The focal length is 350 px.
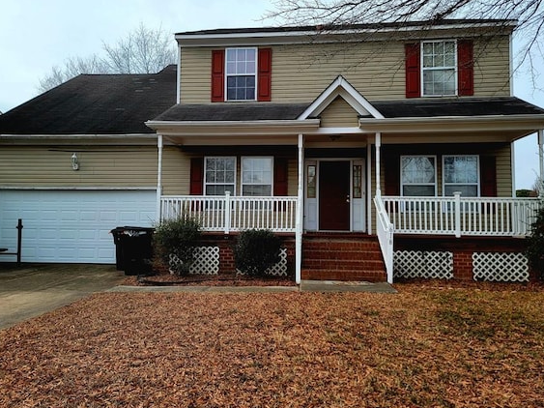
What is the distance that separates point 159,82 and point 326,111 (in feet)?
27.1

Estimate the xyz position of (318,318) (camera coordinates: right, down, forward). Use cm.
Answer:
(64, 159, 497)

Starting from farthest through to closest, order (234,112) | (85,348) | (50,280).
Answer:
(234,112), (50,280), (85,348)

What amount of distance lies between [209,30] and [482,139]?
8554 mm

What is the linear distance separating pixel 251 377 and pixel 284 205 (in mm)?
7103

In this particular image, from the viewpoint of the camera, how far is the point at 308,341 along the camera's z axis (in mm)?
4078

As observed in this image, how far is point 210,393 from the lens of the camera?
2.97 m

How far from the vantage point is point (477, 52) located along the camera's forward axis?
22.0 ft

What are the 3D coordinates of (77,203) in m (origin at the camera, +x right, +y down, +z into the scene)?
(-6.10, -0.02, 10.94)

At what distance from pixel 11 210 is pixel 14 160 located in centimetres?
160

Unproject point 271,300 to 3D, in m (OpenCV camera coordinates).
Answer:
(-0.02, 1.65, 6.09)

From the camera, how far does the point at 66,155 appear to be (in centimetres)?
1098

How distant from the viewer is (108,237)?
35.5 feet

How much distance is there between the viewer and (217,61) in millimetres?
10817

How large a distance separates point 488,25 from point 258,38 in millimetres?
6699

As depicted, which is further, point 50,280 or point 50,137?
point 50,137

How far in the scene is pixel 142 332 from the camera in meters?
4.47

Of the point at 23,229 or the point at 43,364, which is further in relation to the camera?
the point at 23,229

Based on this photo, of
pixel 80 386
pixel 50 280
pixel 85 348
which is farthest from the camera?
pixel 50 280

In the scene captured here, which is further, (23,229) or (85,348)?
(23,229)

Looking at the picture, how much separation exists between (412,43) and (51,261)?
39.5ft

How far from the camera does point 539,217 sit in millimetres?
8058

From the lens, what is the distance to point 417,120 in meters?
8.67
